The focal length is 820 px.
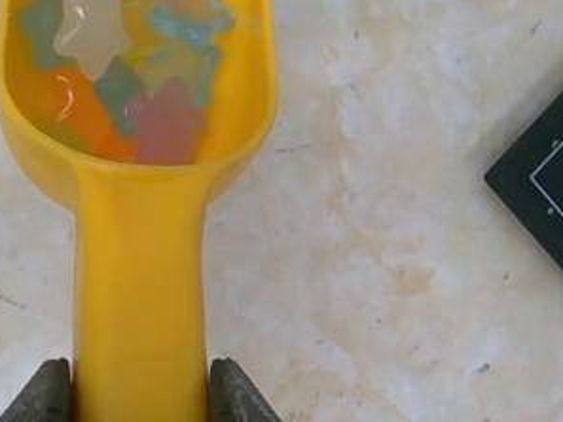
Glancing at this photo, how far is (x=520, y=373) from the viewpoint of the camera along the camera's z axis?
15.92 inches

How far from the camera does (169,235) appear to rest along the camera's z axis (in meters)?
0.141

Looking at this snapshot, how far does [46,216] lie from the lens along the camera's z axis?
331mm

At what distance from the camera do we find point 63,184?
0.152 metres

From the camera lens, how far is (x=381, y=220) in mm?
376

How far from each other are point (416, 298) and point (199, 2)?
9.11 inches

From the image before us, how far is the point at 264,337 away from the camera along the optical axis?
1.195 feet

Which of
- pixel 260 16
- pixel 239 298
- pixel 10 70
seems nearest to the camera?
pixel 10 70

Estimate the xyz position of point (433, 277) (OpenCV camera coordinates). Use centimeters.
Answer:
(6.8, 3.1, 38.6)

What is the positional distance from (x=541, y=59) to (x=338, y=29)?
97mm

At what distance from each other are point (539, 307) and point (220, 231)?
16.0 cm

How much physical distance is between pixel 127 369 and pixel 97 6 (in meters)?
0.088

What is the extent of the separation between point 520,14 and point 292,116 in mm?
114

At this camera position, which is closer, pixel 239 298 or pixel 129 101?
pixel 129 101

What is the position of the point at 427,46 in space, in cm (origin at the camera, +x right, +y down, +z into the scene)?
(6.2, -7.2, 37.6)

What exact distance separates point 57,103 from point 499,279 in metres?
0.277

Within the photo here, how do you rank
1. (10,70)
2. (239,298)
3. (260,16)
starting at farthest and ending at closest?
(239,298) → (260,16) → (10,70)

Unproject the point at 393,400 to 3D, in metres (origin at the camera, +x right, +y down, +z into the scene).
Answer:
(0.051, 0.088, 0.386)

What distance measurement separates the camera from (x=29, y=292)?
1.086ft

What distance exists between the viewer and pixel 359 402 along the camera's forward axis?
381 mm

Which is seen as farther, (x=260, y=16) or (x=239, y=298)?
(x=239, y=298)

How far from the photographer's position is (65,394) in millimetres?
120
